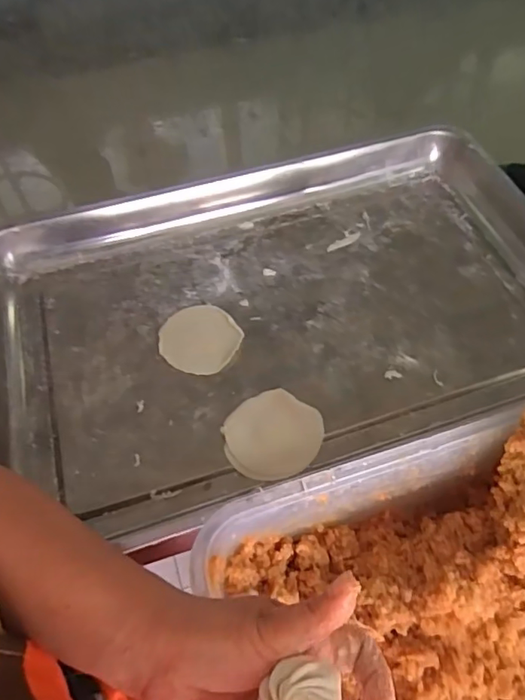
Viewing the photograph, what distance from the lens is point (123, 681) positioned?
0.264 meters

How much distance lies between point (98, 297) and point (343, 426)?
0.974 ft

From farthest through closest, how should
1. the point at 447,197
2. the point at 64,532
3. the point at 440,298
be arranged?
the point at 447,197 > the point at 440,298 > the point at 64,532

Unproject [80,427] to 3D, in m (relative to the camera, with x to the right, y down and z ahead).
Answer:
(-0.165, 0.071, 0.489)

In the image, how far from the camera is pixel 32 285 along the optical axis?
1.979 ft

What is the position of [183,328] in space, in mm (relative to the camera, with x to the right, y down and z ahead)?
(-80, -21, 545)

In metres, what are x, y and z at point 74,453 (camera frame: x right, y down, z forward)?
(-0.165, 0.091, 0.473)

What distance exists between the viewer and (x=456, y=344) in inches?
20.47

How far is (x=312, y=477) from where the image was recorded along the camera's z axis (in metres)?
0.373

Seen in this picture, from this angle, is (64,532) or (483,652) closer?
(64,532)

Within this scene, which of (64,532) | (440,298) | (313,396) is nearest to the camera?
(64,532)

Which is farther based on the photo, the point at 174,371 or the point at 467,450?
the point at 174,371

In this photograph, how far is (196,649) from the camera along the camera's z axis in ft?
0.811

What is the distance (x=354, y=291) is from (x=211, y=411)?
0.663 feet

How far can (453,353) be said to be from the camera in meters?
0.516

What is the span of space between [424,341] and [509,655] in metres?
0.279

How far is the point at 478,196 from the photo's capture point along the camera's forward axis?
2.011 feet

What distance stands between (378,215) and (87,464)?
424 millimetres

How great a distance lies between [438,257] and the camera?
58.4cm

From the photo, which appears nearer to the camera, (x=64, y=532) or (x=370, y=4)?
(x=64, y=532)

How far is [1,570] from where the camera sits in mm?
285

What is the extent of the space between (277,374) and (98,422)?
0.173m

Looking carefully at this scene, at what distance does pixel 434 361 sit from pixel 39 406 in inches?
15.05
